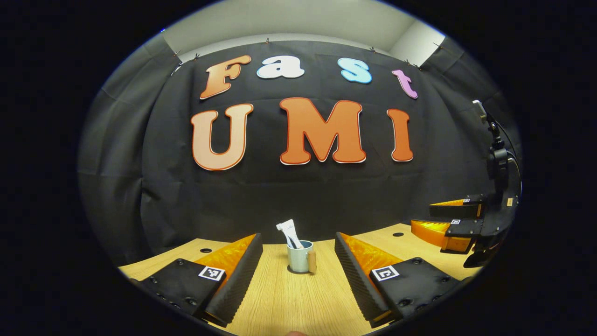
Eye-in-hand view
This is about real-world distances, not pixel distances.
1. Straight-line distance, pixel column 388, row 147 to pixel column 388, row 182?
18.6 centimeters
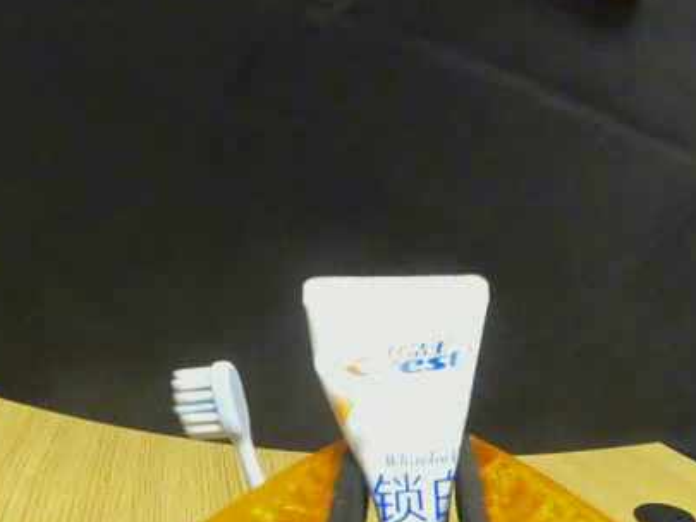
2. Straight-line distance, pixel column 452, row 400 to pixel column 177, row 438?
34.0 centimeters
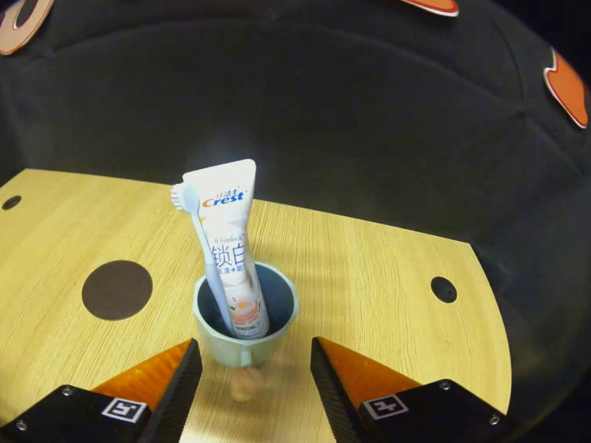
3. Straight-line distance, the dark round coaster seen at column 116, row 289 to the pale blue-green round cup seen at column 246, row 352?
18.6 centimeters
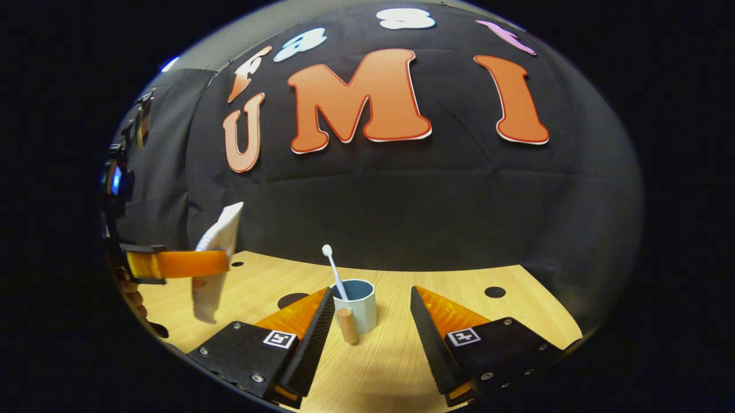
4. Straight-line distance, the short wooden peg seen at column 348, row 325 to the light blue cup seen at column 356, row 304?
3.9 centimeters
